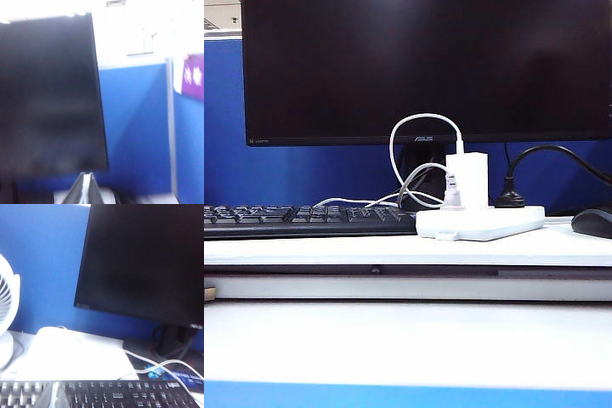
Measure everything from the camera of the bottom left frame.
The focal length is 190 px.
Question: what's the in-plane offset to the keyboard near (x=126, y=395) from the tool tip's line
Measure in cm. Round it. Digits only. Use signs: + is right and up.
Answer: (11, -25)

Question: Is the gripper going to be short of the keyboard near (x=126, y=395) even after moving 10 centimetres in the direction it points?
Answer: yep

